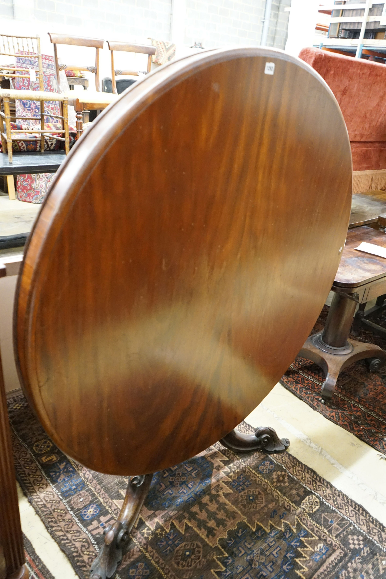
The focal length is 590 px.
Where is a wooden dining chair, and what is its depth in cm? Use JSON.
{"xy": [77, 43], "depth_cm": 434.3}
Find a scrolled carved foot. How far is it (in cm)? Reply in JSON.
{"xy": [256, 440], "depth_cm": 245.7}
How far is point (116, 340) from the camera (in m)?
1.701
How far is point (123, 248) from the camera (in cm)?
165.1
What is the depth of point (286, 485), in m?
2.383
